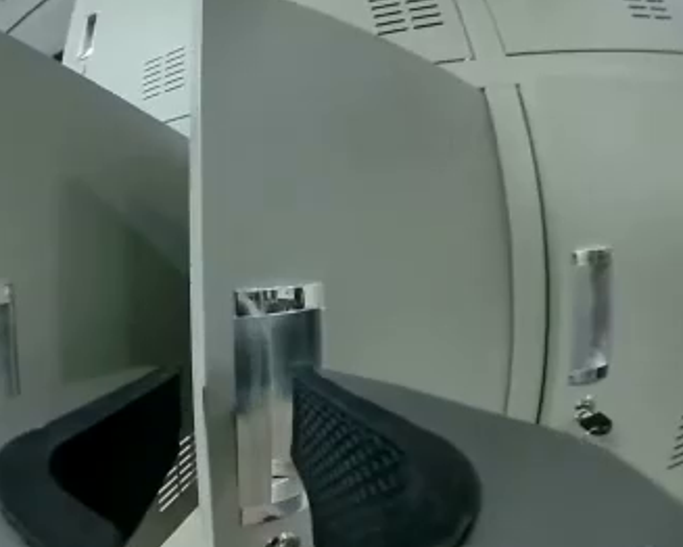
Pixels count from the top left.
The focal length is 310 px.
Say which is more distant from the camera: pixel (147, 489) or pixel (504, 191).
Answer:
Comparing pixel (504, 191) and pixel (147, 489), the more distant object is pixel (504, 191).
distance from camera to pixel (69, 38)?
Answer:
Seen from the camera, pixel (69, 38) lies at a depth of 304 mm.
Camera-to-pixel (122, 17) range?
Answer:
From the lens, pixel (122, 17) is about 289 mm away.
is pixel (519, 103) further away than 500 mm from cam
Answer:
no
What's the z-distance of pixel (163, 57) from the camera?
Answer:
The distance between the lens and pixel (163, 57) is 286 mm.
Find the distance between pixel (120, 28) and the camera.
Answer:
The camera depth at pixel (120, 28) is 291 mm.
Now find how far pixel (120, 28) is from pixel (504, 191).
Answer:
Measured point to point, pixel (504, 191) and pixel (120, 28) are 526 mm apart.
